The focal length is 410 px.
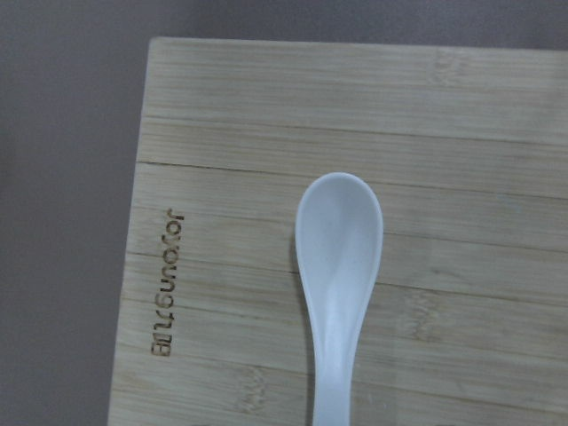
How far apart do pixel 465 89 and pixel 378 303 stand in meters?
0.103

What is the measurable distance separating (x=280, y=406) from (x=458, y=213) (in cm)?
11.9

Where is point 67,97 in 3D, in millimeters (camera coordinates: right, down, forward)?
(-116, -61, 219)

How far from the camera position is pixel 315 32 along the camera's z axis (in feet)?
0.661

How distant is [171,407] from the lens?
0.198 meters

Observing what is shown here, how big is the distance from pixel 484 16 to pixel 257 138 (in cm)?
12.0

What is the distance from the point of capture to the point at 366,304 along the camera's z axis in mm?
174

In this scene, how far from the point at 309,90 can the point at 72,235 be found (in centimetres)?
14.3

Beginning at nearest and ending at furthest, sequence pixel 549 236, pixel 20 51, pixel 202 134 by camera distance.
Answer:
pixel 549 236 → pixel 202 134 → pixel 20 51

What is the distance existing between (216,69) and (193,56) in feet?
0.047

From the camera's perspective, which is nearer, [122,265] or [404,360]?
[404,360]

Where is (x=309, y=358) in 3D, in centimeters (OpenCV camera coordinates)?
(1.1, 6.8, 18.9)

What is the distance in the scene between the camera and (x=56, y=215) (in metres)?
0.217

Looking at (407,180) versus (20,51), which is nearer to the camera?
(407,180)

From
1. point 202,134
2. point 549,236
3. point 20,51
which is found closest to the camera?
point 549,236

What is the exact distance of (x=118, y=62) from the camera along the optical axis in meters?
0.215

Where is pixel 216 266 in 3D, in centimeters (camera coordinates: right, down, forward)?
(-3.3, 2.7, 19.8)

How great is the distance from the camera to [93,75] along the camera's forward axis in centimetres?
21.7

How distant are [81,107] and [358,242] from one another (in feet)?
0.527

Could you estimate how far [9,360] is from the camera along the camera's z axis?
8.55 inches

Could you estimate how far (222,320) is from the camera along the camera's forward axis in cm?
19.6

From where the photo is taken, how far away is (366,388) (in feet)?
0.603
